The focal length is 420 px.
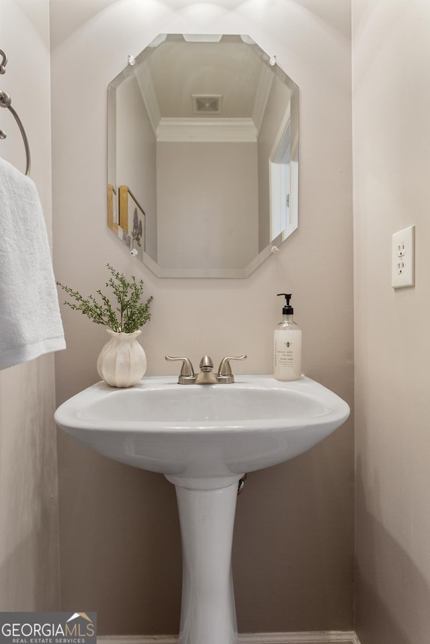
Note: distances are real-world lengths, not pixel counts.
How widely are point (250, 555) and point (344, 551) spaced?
0.27m

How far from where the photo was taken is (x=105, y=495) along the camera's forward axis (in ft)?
3.92

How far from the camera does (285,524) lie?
1208mm

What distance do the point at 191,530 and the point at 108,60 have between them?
1.24 m

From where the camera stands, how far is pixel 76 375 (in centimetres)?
119

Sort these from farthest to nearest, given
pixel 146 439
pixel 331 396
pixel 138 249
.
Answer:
pixel 138 249, pixel 331 396, pixel 146 439

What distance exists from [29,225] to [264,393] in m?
0.64

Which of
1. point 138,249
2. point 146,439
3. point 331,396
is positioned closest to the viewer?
point 146,439

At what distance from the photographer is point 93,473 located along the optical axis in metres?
1.19

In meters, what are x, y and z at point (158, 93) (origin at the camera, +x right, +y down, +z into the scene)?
(-0.16, -0.65, 1.20)

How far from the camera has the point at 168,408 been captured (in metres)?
1.04

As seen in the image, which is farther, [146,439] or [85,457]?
[85,457]

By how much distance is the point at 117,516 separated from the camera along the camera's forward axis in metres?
1.20

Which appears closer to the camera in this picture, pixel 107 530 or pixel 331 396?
pixel 331 396

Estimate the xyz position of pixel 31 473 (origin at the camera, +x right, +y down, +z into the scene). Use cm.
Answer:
(-46, 38, 106)

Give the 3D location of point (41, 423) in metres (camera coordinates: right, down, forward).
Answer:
(-0.46, 0.27, 1.11)

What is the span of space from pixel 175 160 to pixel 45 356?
2.15ft

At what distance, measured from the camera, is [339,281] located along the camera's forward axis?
1.21 meters

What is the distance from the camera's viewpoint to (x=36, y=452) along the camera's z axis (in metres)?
1.08

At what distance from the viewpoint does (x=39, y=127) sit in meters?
1.11

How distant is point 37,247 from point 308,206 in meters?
0.75

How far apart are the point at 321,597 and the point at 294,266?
0.96 m

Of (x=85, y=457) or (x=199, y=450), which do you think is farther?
(x=85, y=457)
